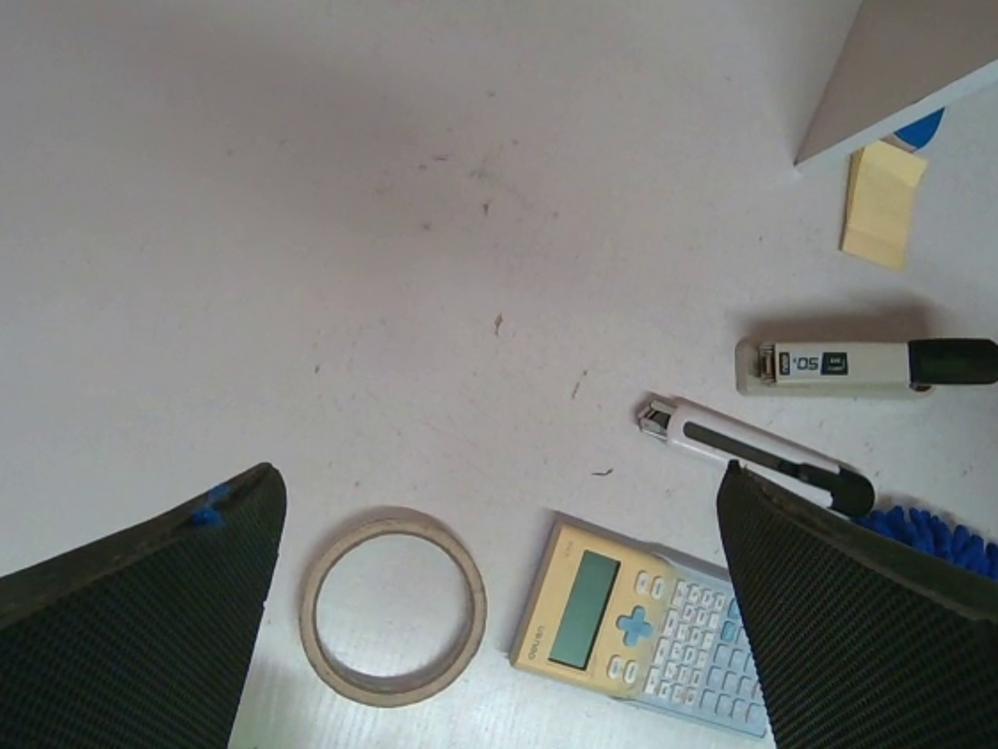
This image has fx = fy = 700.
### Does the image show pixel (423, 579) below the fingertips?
Yes.

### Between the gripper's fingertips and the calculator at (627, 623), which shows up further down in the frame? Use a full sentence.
The calculator at (627, 623) is further down in the frame.

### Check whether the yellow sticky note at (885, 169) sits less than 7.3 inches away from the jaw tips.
No.

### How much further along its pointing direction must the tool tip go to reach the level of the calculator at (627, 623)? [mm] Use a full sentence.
Counting only the direction the gripper points, the calculator at (627, 623) is ahead of the jaw tips by 63 millimeters.

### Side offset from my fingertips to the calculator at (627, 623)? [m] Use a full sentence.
Laterally, the calculator at (627, 623) lies away from the gripper tips by 0.066 meters to the right.

